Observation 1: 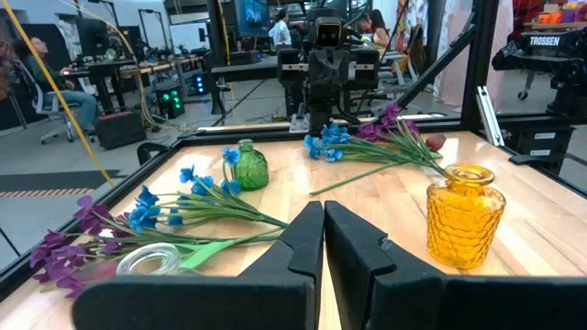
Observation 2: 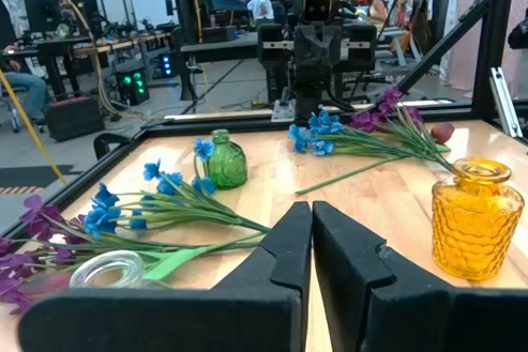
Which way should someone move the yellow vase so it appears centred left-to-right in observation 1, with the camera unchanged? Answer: left
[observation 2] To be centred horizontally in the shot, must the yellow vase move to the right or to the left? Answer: left
